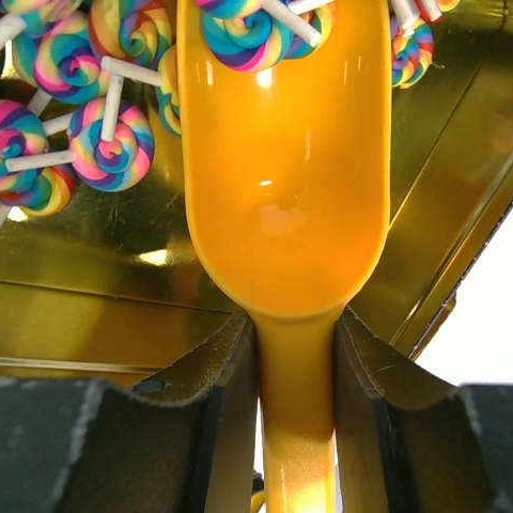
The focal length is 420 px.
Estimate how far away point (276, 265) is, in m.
0.114
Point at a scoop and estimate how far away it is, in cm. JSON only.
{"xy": [285, 143], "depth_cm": 11.6}
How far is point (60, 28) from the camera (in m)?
0.105
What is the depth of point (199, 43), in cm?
11.2
